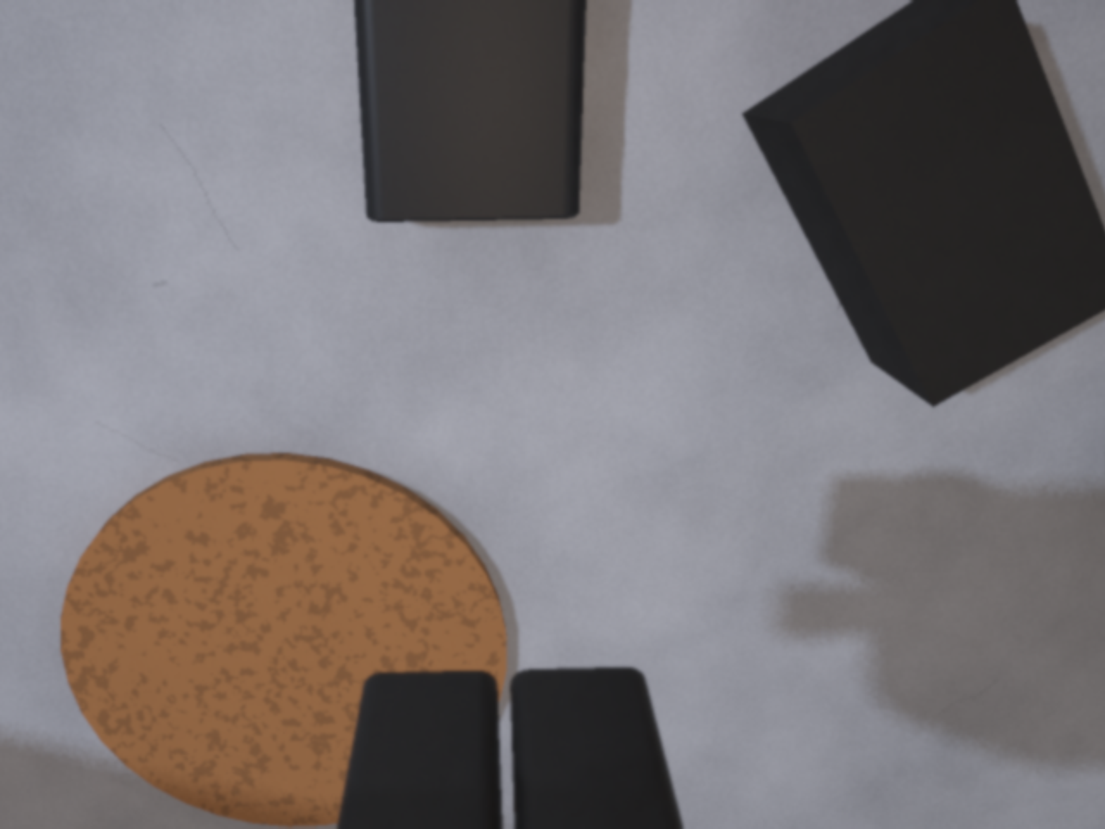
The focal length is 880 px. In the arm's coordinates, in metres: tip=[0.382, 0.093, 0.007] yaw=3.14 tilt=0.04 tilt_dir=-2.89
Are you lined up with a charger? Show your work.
Charger: at (470, 107)
Spot straight below the gripper: (472, 381)
Offset right in the image ≈ 0.002 m
Offset up in the image ≈ 0.055 m
Image right, in the arm's axes = (cos(yaw), sin(yaw)) = (cos(3.14), sin(3.14)) = (-1.000, 0.002)
Image up, in the arm's axes = (-sin(yaw), cos(yaw)) = (-0.002, -1.000)
Move = offset right · image right + offset up · image up = 0.002 · (-1.000, 0.002) + 0.055 · (-0.002, -1.000) = (-0.002, -0.055) m
Goal = tip + move = (0.382, 0.093) + (-0.002, -0.055) = (0.380, 0.038) m
Length of the move = √((-0.002)² + (-0.055)²) = 0.055 m
Lined up (within 0.02 m)? 0.055 ≥ 0.02, so no
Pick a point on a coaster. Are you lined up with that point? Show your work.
Coaster: at (266, 626)
Spot straight below the gripper: (472, 381)
Offset right in the image ≈ -0.050 m
Offset up in the image ≈ -0.056 m
Image right, in the arm's axes = (cos(yaw), sin(yaw)) = (cos(3.14), sin(3.14)) = (-1.000, 0.002)
Image up, in the arm's axes = (-sin(yaw), cos(yaw)) = (-0.002, -1.000)
Move = offset right · image right + offset up · image up = -0.050 · (-1.000, 0.002) + (-0.056) · (-0.002, -1.000) = (0.050, 0.056) m
Goal = tip + move = (0.382, 0.093) + (0.050, 0.056) = (0.432, 0.149) m
Length of the move = √(0.050² + 0.056²) = 0.075 m
Lined up (within 0.02 m)? 0.075 ≥ 0.02, so no
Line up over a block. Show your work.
Block: at (941, 194)
Spot straight below the gripper: (472, 381)
Offset right in the image ≈ 0.080 m
Offset up in the image ≈ 0.038 m
Image right, in the arm's axes = (cos(yaw), sin(yaw)) = (cos(3.14), sin(3.14)) = (-1.000, 0.002)
Image up, in the arm's axes = (-sin(yaw), cos(yaw)) = (-0.002, -1.000)
Move = offset right · image right + offset up · image up = 0.080 · (-1.000, 0.002) + 0.038 · (-0.002, -1.000) = (-0.080, -0.038) m
Goal = tip + move = (0.382, 0.093) + (-0.080, -0.038) = (0.302, 0.055) m
Length of the move = √((-0.080)² + (-0.038)²) = 0.089 m
Lined up before moving (within 0.02 m)? 0.089 ≥ 0.02, so no
